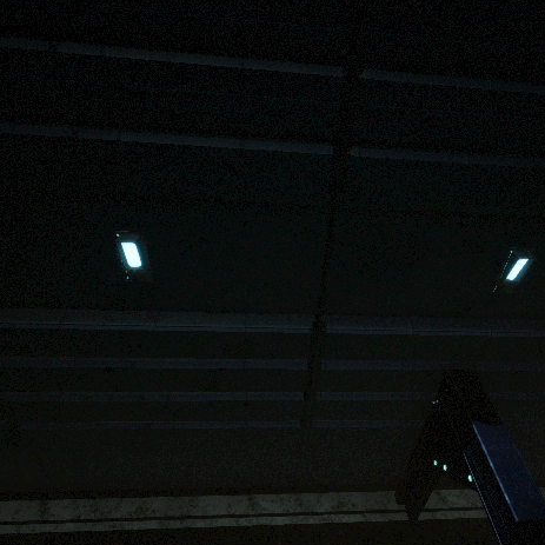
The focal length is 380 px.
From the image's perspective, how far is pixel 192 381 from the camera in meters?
7.41

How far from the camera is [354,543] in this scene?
9131mm

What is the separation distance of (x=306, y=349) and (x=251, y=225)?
2.59 meters

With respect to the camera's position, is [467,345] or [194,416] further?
[194,416]

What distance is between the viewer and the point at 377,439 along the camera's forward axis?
8.56 meters

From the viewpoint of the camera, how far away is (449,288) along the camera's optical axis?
628cm

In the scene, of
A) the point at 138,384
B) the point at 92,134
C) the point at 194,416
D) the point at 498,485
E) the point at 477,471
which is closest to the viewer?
the point at 92,134

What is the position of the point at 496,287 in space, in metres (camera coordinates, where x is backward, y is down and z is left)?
(-6.25, 0.27, -3.92)

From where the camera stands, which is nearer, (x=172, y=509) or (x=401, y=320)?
(x=401, y=320)

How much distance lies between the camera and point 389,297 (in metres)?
6.41

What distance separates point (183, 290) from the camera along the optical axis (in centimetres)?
640

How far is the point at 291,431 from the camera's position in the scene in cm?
835

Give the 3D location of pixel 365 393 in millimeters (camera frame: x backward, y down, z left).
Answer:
(-7768, 2523, -1947)

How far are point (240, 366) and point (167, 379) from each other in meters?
1.40

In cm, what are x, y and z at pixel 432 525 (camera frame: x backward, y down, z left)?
(-938, 640, -406)

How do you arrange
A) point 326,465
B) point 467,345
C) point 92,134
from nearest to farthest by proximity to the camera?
point 92,134
point 467,345
point 326,465

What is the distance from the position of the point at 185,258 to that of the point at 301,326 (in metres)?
2.30

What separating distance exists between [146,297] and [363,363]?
4.11 m

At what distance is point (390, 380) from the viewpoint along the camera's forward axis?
737 centimetres

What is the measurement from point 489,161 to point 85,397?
8.14m

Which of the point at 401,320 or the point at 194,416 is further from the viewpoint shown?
the point at 194,416

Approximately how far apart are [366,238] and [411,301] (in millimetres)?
1614

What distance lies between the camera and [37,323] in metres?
6.66
